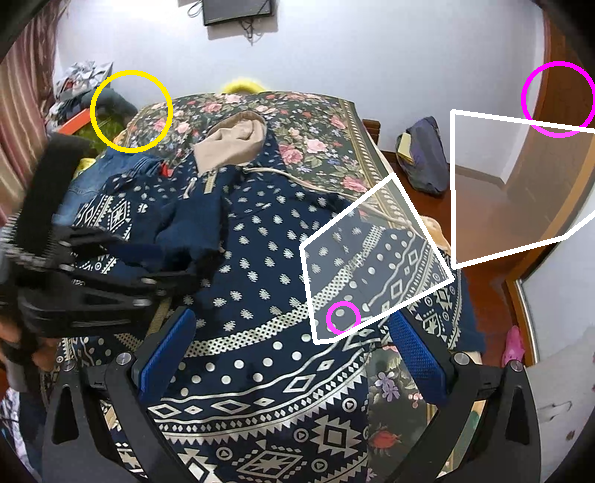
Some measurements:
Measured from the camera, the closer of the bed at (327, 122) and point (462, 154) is the bed at (327, 122).
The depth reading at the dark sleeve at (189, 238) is 22.3 cm.
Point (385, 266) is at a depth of 23.9 cm.
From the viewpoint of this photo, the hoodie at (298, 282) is 23.4 cm away.
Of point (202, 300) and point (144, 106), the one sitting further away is point (144, 106).
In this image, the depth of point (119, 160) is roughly 36.1 cm.
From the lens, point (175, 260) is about 20.5 cm away.
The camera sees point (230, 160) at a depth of 35.6 cm.
